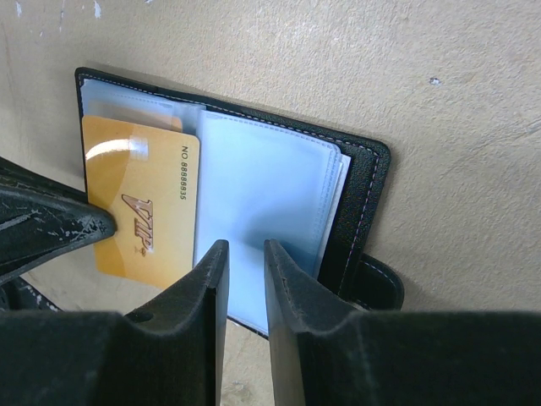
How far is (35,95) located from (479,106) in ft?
0.769

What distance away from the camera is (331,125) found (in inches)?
5.03

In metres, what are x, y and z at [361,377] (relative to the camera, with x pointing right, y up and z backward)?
(0.009, -0.018, -0.038)

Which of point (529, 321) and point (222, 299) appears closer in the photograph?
point (529, 321)

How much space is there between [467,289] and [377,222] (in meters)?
0.035

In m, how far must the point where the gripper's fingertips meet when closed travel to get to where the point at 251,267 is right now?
0.014

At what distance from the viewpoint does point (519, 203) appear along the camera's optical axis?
10.7cm

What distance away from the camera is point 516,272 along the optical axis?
11.2cm

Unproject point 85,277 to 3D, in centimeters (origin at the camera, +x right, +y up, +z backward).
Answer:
(-13.3, -5.3, -25.6)

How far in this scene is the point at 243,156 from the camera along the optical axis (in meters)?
0.142

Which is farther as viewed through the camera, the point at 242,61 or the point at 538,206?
the point at 242,61

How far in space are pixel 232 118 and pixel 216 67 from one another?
2.3 centimetres

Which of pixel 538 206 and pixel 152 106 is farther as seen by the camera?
pixel 152 106

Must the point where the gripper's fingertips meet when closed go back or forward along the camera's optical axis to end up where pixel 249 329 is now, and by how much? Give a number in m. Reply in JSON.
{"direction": "forward", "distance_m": 0.030}

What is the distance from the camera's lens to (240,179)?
0.146m

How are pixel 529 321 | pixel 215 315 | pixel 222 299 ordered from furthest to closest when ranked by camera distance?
pixel 222 299
pixel 215 315
pixel 529 321

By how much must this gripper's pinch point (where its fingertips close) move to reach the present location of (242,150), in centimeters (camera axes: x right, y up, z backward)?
(-0.1, 3.8, 0.7)

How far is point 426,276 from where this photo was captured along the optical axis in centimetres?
12.7

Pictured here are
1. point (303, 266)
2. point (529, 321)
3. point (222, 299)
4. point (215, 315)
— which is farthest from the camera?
point (303, 266)

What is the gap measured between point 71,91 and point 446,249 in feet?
0.653

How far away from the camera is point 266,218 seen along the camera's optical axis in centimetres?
14.6

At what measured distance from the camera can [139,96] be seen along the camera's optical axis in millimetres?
159

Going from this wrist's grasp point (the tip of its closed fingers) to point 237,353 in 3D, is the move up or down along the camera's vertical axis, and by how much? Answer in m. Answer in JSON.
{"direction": "down", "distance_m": 0.062}

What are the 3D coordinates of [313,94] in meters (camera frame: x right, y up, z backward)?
(0.014, 0.037, -0.128)

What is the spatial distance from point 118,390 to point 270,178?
107 mm

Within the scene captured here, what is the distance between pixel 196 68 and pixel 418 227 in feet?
0.343

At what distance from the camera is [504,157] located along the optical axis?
105 mm
